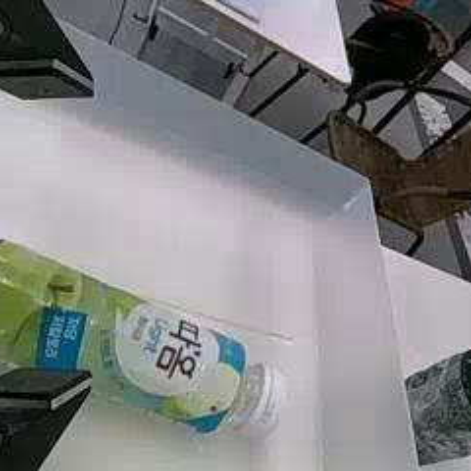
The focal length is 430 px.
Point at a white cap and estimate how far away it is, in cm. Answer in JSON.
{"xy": [261, 401], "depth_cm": 23.5}
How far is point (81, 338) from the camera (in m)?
0.20
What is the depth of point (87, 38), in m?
0.28
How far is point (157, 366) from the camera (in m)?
0.21
